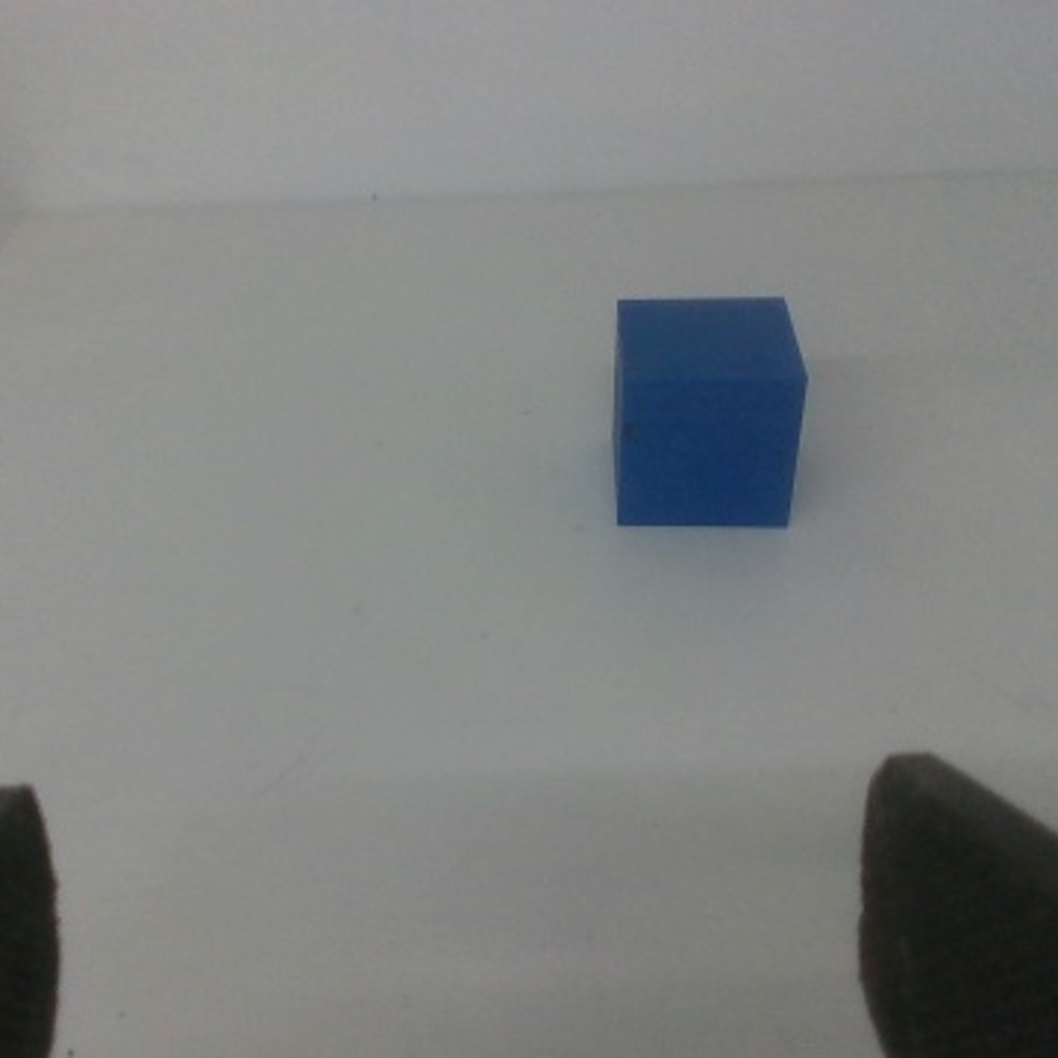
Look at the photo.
* **width of the blue cube:** 5 centimeters
* **the blue cube depth:** 35 centimeters
